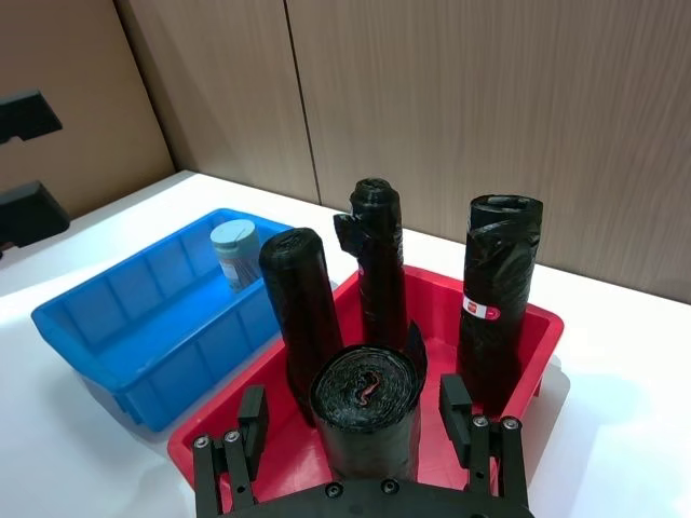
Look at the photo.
<question>Judging from the image, how far is the blue box at 108,324 from the black roll at 364,406, in m? Format: JSON</question>
<answer>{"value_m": 0.394}</answer>
<question>what depth is the black roll at 364,406 at
Give it in m. Format: JSON</question>
<answer>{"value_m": 0.166}</answer>
<question>So is the blue box at 108,324 further from the camera than 0.77 m, would you say? Format: JSON</question>
<answer>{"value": false}</answer>
